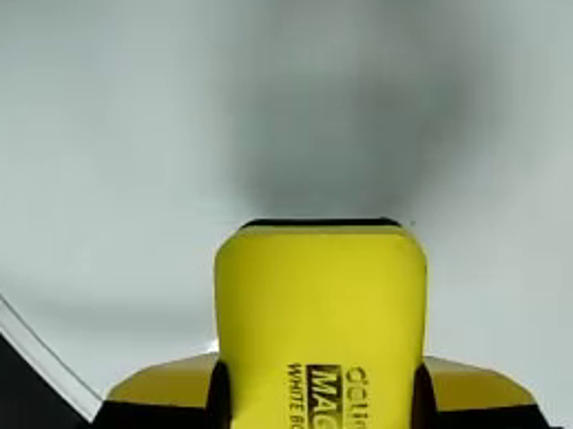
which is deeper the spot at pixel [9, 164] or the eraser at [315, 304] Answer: The spot at pixel [9, 164].
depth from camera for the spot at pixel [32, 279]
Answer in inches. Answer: 7.5 inches.
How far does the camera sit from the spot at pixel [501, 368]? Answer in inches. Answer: 7.3 inches.
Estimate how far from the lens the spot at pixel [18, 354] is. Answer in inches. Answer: 7.9 inches.
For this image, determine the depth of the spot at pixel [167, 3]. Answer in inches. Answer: 6.6 inches.
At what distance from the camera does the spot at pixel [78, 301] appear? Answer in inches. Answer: 7.5 inches.
